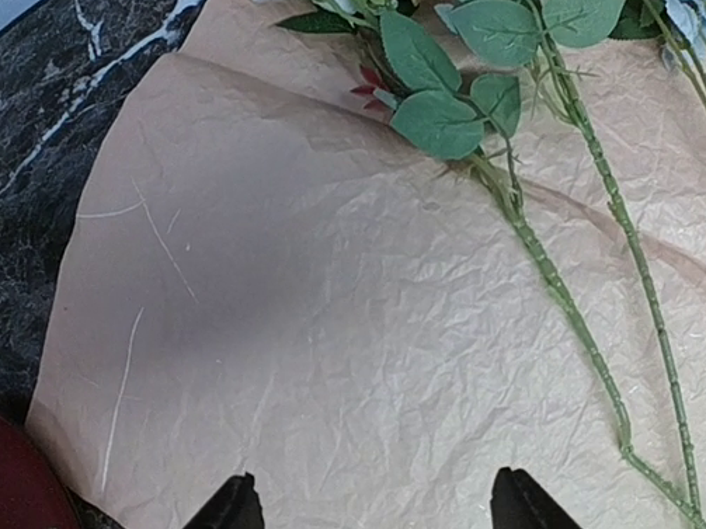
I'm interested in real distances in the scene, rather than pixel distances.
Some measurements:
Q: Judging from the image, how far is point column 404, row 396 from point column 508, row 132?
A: approximately 12.9 centimetres
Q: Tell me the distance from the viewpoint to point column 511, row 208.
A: approximately 21.4 centimetres
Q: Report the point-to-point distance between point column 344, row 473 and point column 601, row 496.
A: approximately 12.5 centimetres
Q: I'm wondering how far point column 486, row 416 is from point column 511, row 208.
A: approximately 9.6 centimetres
